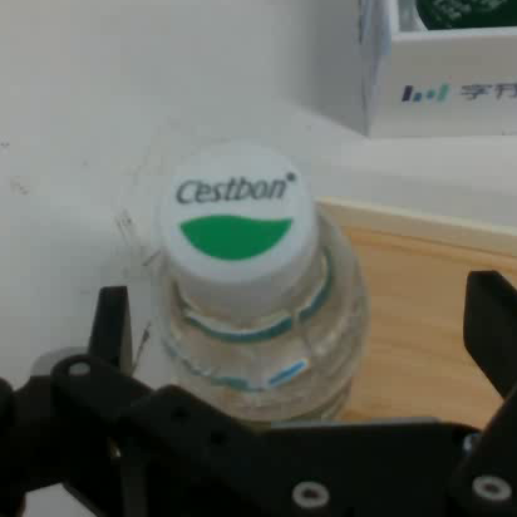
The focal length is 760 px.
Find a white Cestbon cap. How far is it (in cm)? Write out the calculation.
Location: (239, 227)
Edges: (198, 304), (275, 152)
Span in pixels = √((275 − 198)² + (304 − 152)²) = 170 px
Physical span ≈ 3.6 cm
Depth = focal length × physical span / span in pixels = 760 × 3.6 / 170 = 16.1 cm
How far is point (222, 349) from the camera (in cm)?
18.0
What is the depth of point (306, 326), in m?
0.176
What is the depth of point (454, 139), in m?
0.354
